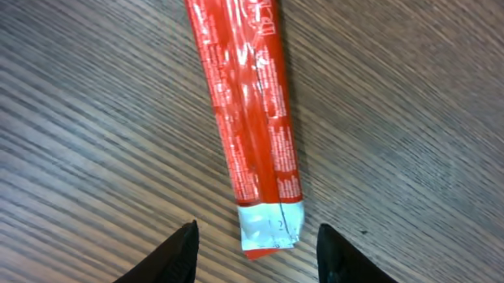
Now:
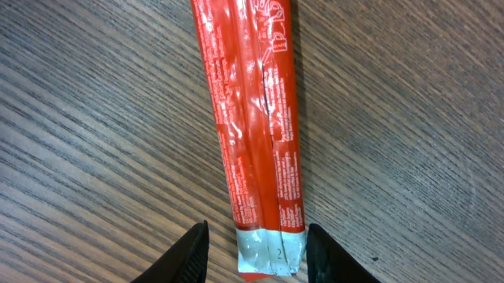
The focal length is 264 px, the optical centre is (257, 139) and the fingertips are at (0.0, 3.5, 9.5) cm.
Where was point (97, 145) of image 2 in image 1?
[99, 133]
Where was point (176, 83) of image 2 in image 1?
[170, 71]
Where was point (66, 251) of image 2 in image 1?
[74, 237]
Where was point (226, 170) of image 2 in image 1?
[226, 150]
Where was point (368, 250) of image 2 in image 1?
[357, 224]
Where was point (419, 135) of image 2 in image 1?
[397, 111]
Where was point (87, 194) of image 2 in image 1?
[91, 180]
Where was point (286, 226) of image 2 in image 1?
[285, 197]
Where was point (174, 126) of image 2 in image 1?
[170, 111]
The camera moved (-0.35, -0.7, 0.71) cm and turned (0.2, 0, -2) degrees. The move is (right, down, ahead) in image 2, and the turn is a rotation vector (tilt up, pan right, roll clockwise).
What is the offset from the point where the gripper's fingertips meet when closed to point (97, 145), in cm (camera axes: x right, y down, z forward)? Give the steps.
Match in image 1: (99, 133)
Lens distortion: small
Corrected for the turn = (99, 133) rotated by (-0.2, 0, 2) degrees = (99, 128)
Disparity in y = 128 - 145 = -17 px
Pixels from centre = 128 - 139 = -11 px
Depth = (focal length * move down - pixels from centre * move ahead) / disparity = (264 * (-0.7) - (-11) * 0.71) / (-17) = (-184.8 - (-7.81)) / (-17) = -176.99 / (-17) = 10.4 cm
Right of the camera = (x - centre x) * depth / focal length = (97 - 257) * 10.4 / 264 = -6.3 cm
Down from the camera = (y - centre y) * depth / focal length = (145 - 139) * 10.4 / 264 = 0.2 cm
From the fingertips = (right, down, depth) - fingertips = (-6.3, 0.2, 10.4) - (0.0, 3.5, 9.5) = (-6.3, -3.3, 0.9) cm
Between the fingers? no
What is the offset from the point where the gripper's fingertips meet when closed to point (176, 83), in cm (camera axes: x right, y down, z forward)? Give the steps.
Match in image 1: (170, 71)
Lens distortion: small
Corrected for the turn = (170, 71) rotated by (-0.2, 0, 2) degrees = (172, 69)
Disparity in y = 69 - 83 = -14 px
Pixels from centre = 69 - 139 = -70 px
Depth = (focal length * move down - pixels from centre * move ahead) / disparity = (264 * (-0.7) - (-70) * 0.71) / (-14) = (-184.8 - (-49.7)) / (-14) = -135.1 / (-14) = 9.7 cm
Right of the camera = (x - centre x) * depth / focal length = (176 - 257) * 9.7 / 264 = -3.0 cm
Down from the camera = (y - centre y) * depth / focal length = (83 - 139) * 9.7 / 264 = -2.1 cm
From the fingertips = (right, down, depth) - fingertips = (-3.0, -2.1, 9.7) - (0.0, 3.5, 9.5) = (-3.0, -5.6, 0.2) cm
Between the fingers? no
